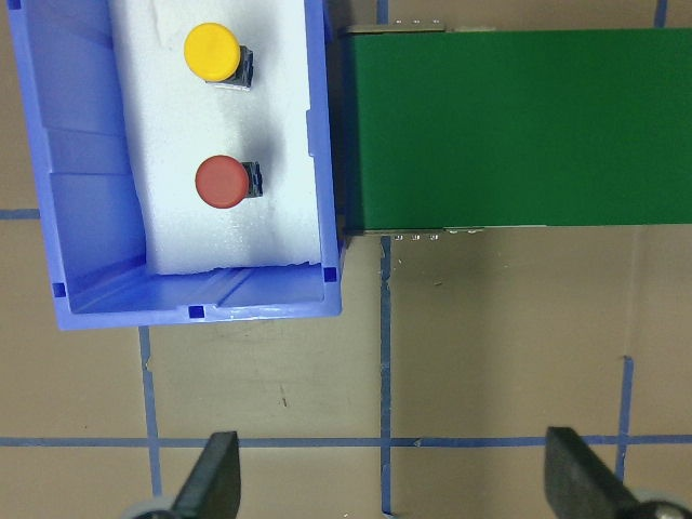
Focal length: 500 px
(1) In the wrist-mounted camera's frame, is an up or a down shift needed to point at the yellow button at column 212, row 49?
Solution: up
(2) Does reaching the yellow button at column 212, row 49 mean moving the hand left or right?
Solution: left
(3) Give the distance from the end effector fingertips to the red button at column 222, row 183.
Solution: 25.3 cm
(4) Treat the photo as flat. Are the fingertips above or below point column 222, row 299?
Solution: below
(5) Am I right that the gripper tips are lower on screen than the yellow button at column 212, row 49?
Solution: yes
